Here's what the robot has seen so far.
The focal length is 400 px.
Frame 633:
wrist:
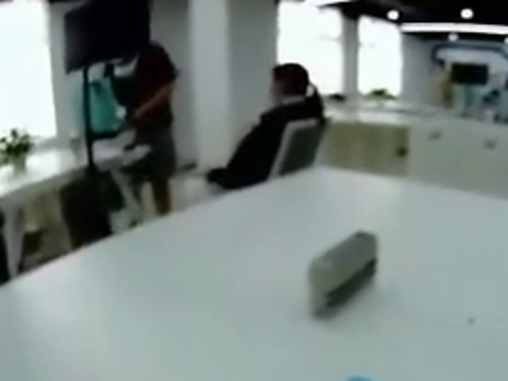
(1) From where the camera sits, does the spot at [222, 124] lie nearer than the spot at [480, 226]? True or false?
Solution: false
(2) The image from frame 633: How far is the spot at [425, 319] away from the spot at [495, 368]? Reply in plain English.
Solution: Straight line: 4.3 inches.
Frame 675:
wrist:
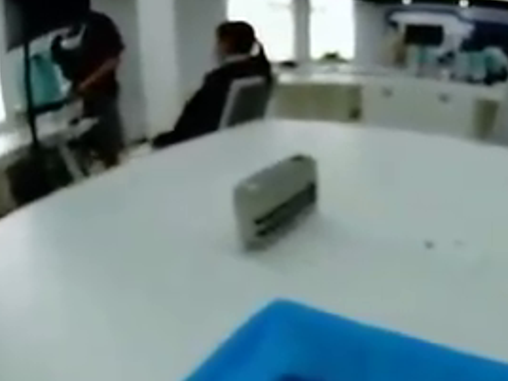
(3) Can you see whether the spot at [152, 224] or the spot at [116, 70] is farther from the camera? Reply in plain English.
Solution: The spot at [116, 70] lies farther out.
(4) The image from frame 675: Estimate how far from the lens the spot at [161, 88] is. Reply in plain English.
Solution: It's about 152.1 inches away.
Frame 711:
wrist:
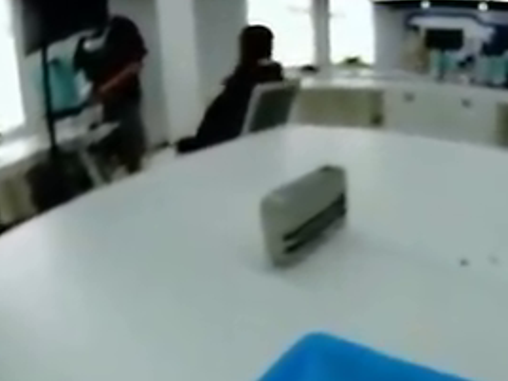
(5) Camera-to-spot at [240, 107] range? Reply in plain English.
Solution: 64.4 inches or so.
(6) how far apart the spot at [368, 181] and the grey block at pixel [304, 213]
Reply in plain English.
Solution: Around 10.0 inches, point to point.
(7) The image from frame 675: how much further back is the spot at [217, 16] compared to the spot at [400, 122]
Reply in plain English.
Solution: Around 58.2 inches, I think.
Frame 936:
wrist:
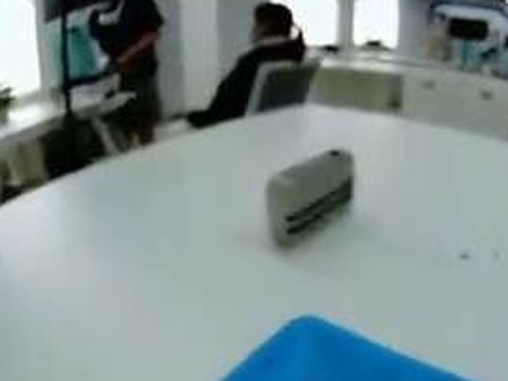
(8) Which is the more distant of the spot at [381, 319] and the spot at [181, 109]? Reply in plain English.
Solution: My answer is the spot at [181, 109].
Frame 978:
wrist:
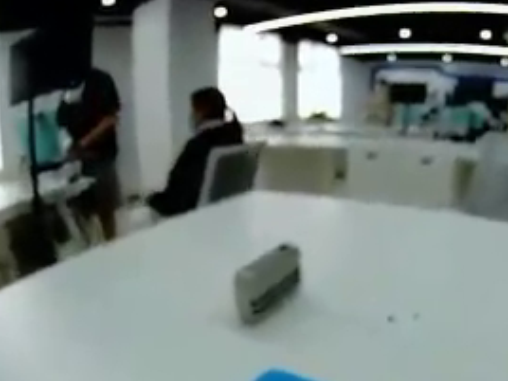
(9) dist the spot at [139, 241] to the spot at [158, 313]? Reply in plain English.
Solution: Straight line: 14.3 inches.
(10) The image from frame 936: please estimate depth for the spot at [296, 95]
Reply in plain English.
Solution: The depth is 72.4 inches.
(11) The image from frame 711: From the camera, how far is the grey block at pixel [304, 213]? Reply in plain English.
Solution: It's 14.8 inches away.
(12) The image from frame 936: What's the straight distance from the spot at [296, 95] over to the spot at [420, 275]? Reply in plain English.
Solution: 63.3 inches
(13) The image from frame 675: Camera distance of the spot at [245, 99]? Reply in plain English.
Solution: Approximately 66.7 inches.
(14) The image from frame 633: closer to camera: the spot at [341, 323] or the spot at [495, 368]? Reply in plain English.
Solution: The spot at [495, 368] is nearer the lens.
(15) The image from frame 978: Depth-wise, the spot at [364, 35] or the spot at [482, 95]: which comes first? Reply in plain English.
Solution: Pretty sure it's the spot at [482, 95].
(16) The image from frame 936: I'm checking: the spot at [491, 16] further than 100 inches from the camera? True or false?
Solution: true
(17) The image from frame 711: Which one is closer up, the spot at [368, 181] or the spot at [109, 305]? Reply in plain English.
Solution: The spot at [109, 305] is closer.
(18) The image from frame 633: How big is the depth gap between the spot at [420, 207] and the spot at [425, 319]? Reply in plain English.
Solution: About 15.5 inches further away.
